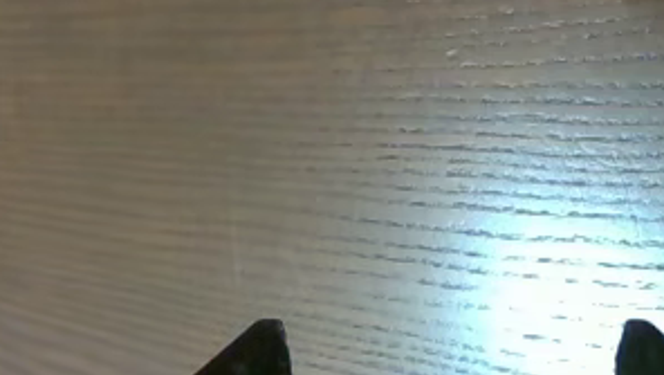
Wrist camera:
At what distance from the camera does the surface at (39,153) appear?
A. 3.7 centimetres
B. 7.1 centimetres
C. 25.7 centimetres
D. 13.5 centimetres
C
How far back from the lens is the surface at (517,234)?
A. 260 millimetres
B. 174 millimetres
B
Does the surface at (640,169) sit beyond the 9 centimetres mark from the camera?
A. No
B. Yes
B
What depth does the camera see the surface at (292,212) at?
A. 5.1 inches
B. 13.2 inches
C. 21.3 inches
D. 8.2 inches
D
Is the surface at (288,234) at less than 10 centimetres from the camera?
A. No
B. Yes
A
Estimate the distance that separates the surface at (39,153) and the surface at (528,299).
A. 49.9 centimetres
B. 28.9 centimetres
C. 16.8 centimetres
C
